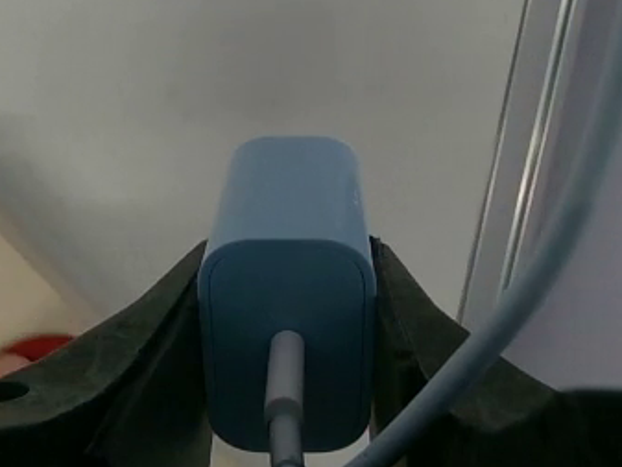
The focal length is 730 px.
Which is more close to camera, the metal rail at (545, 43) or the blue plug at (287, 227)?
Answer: the blue plug
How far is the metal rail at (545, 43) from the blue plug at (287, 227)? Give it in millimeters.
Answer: 238 mm
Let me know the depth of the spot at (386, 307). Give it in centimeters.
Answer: 10.5 cm
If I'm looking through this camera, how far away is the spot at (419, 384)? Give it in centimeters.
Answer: 7.9 cm
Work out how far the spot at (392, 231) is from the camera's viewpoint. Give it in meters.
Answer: 0.299 m
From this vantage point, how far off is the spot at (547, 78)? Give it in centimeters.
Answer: 32.3 cm
